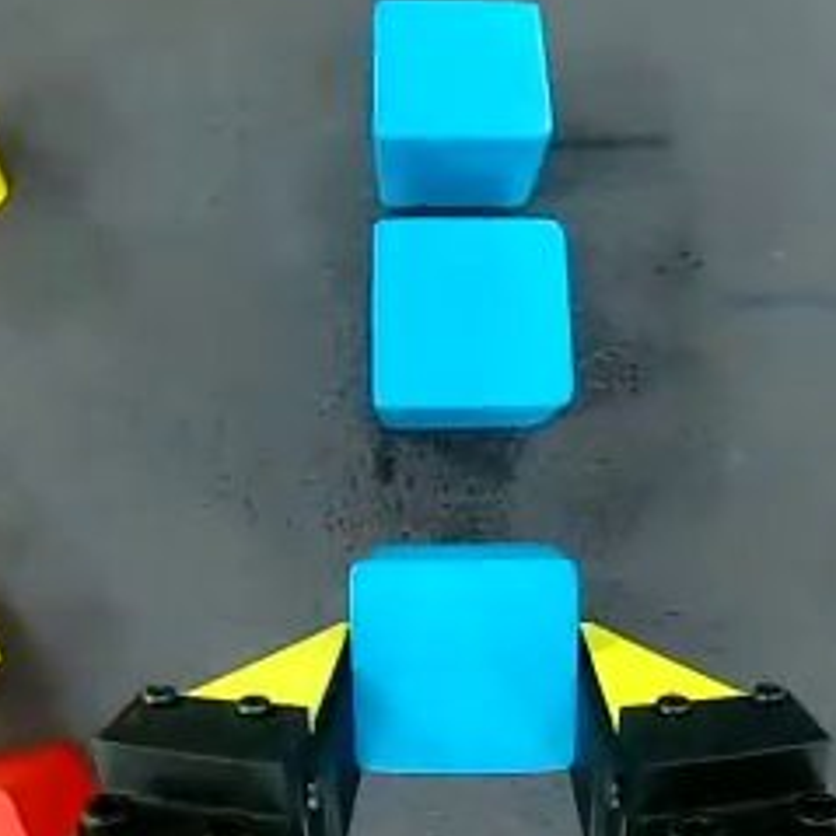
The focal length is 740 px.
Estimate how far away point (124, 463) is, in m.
0.127
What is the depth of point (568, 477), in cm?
13.2
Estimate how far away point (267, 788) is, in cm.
6.1
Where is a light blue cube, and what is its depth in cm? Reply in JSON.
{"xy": [473, 288], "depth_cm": 10.8}
